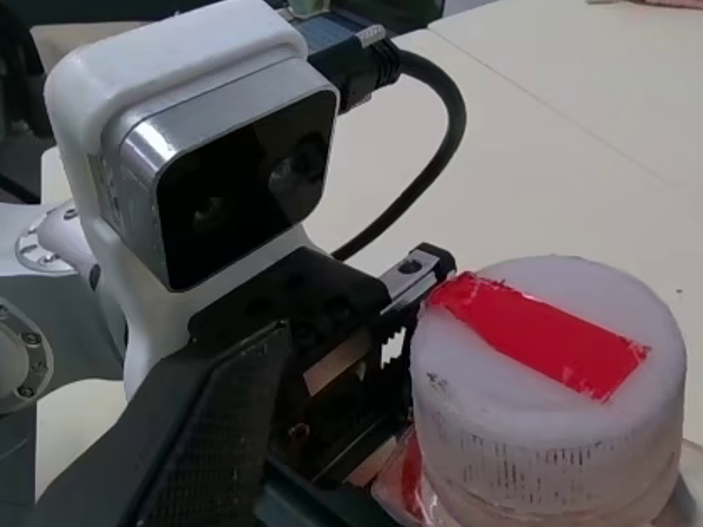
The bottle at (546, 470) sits 8 cm from the camera.
